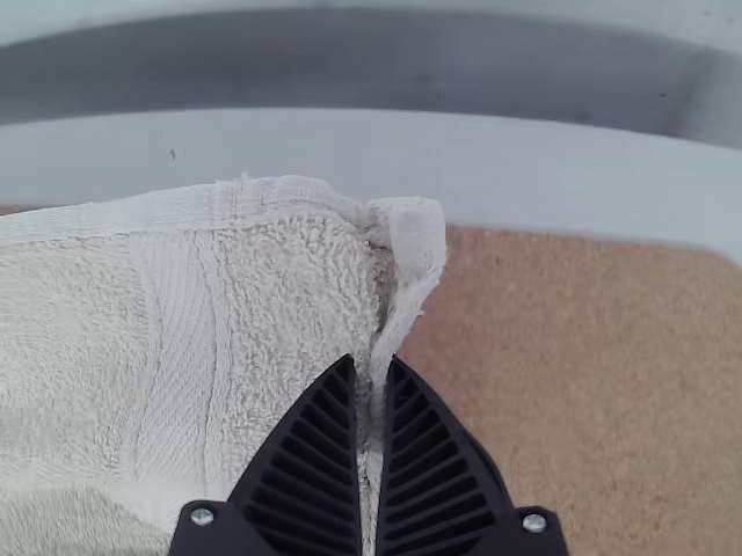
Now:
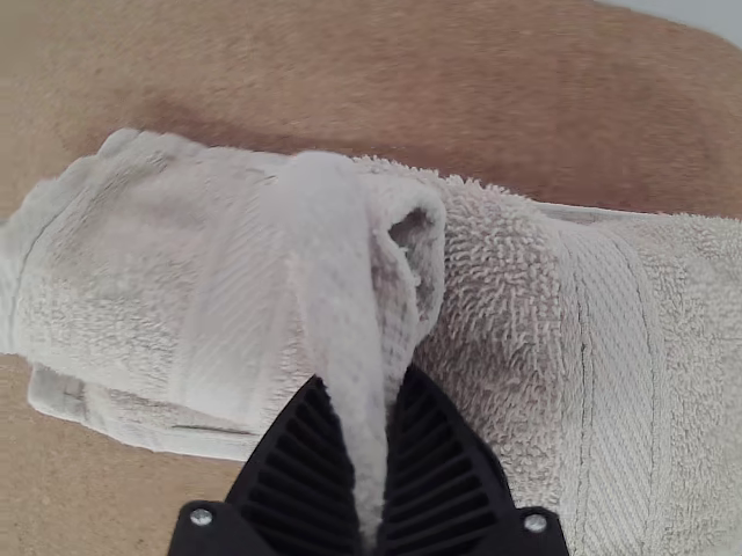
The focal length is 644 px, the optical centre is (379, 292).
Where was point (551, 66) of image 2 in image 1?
[527, 323]
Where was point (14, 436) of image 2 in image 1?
out of view
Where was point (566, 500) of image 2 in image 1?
out of view
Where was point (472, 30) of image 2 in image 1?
[450, 292]
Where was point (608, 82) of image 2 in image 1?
[583, 332]
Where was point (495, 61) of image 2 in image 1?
[473, 325]
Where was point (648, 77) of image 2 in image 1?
[624, 317]
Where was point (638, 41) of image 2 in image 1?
[615, 278]
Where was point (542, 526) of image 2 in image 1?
on the gripper
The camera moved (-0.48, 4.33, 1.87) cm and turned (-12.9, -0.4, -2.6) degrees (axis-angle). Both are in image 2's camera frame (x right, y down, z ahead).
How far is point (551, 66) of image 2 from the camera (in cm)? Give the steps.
Same point in image 1: (527, 323)
Lens distortion: too large to triangulate
Estimated depth ≈ 20.9 cm
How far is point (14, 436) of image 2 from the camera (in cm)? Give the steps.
Same point in image 1: out of view, so can't triangulate
Estimated depth ≈ 20.7 cm
